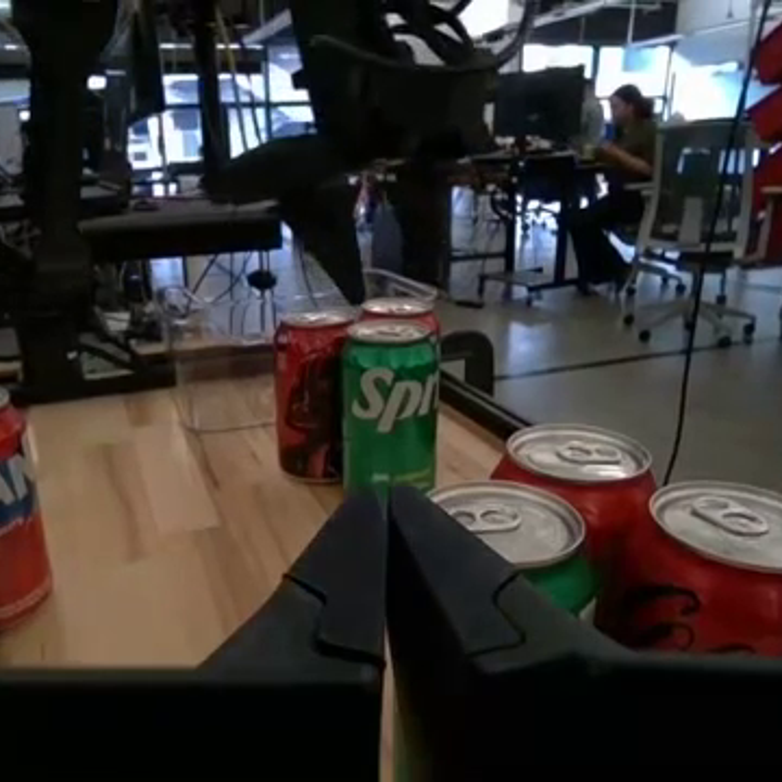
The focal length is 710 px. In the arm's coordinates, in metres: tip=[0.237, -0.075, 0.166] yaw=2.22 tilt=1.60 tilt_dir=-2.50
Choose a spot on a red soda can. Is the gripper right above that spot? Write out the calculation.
Red soda can: pixel (583, 463)
Where the gripper would land: below the picture
Gap right in the picture ≈ 0.097 m
Gap up in the picture ≈ 0.152 m
Picture right, in the arm's axes = (cos(yaw), sin(yaw)) = (cos(2.22), sin(2.22)) = (-0.605, 0.797)
Picture up, in the arm's axes = (-sin(yaw), cos(yaw)) = (-0.797, -0.605)
Move = gap right · picture right + gap up · picture up = 0.097 · (-0.605, 0.797) + 0.152 · (-0.797, -0.605) = (-0.180, -0.015) m
Goal = tip + move = (0.237, -0.075) + (-0.180, -0.015) = (0.057, -0.090) m
Distance to move = √((-0.180)² + (-0.015)²) = 0.181 m
Lined up (within 0.02 m)? 0.181 ≥ 0.02, so no
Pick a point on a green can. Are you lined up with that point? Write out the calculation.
Green can: pixel (389, 350)
Where the gripper would land: below the picture
Gap right in the picture ≈ 0.045 m
Gap up in the picture ≈ 0.335 m
Picture right, in the arm's axes = (cos(yaw), sin(yaw)) = (cos(2.22), sin(2.22)) = (-0.605, 0.797)
Picture up, in the arm's axes = (-sin(yaw), cos(yaw)) = (-0.797, -0.605)
Move = gap right · picture right + gap up · picture up = 0.045 · (-0.605, 0.797) + 0.335 · (-0.797, -0.605) = (-0.294, -0.167) m
Goal = tip + move = (0.237, -0.075) + (-0.294, -0.167) = (-0.057, -0.242) m
Distance to move = √((-0.294)² + (-0.167)²) = 0.338 m
Lined up (within 0.02 m)? 0.338 ≥ 0.02, so no
